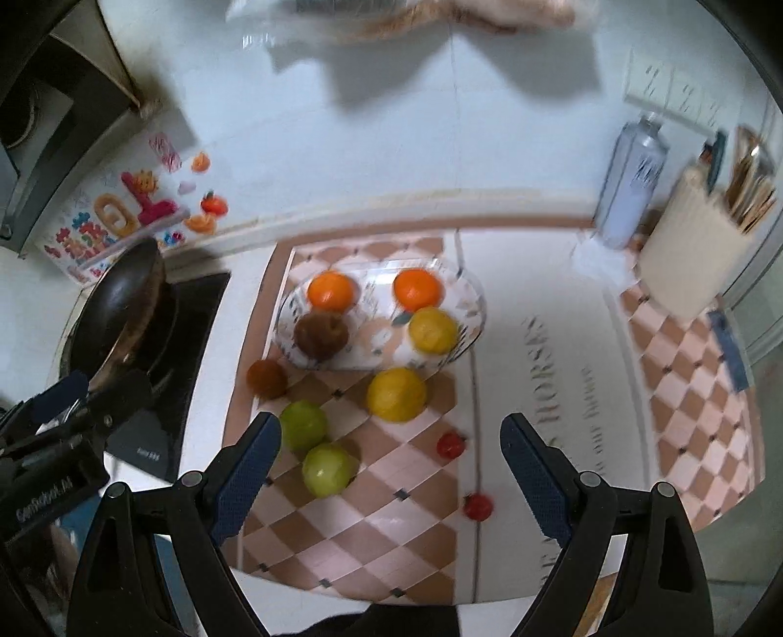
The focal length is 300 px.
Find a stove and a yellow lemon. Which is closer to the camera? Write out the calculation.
Stove: at (148, 441), depth ≈ 36.9 cm
Yellow lemon: at (395, 392), depth ≈ 29.7 cm
Comparison: 29.7 < 36.9
Closer to the camera: yellow lemon
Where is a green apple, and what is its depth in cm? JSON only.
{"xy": [330, 467], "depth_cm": 28.1}
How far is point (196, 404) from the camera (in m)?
0.396
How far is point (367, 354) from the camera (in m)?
0.378
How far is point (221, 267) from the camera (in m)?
0.540
